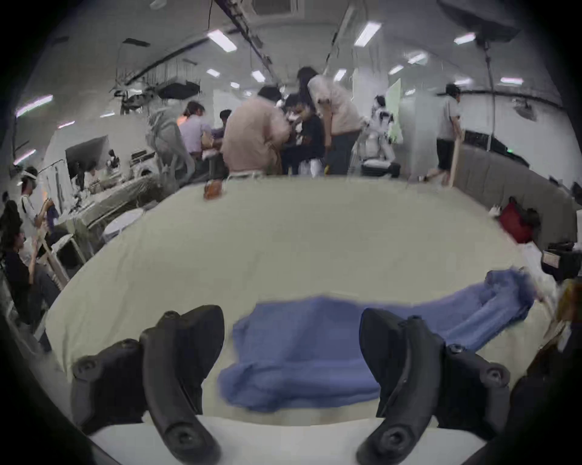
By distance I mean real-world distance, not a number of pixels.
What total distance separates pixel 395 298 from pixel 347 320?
0.361ft

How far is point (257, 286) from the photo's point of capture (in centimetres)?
31.9

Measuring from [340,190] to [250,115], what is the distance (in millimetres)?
925

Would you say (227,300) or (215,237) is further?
(215,237)

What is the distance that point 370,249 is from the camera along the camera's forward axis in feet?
1.326

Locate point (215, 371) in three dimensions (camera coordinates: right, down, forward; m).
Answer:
(-0.107, 0.196, 0.177)

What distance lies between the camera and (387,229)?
1.573 ft

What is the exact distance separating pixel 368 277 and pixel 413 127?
10.998ft

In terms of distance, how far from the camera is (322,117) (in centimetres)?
109.5

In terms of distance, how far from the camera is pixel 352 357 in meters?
0.193

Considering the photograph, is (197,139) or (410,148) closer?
(197,139)

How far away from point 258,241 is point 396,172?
9.983ft

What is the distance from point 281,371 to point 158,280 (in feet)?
1.120

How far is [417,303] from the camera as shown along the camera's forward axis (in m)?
0.253

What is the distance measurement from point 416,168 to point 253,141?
293.2cm

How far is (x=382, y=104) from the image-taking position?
83.39 inches

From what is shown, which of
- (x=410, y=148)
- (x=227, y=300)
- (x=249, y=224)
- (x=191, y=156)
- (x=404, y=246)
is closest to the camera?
(x=227, y=300)

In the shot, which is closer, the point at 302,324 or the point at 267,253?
the point at 302,324

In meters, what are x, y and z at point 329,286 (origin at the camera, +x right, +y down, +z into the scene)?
(0.072, 0.102, 0.314)

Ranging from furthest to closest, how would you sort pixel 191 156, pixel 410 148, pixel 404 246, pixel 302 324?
pixel 410 148, pixel 191 156, pixel 404 246, pixel 302 324

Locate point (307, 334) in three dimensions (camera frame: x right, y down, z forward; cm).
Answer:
(2.3, 14.9, 22.6)

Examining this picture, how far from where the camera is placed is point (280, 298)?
29.5 centimetres

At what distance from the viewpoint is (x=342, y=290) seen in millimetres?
304
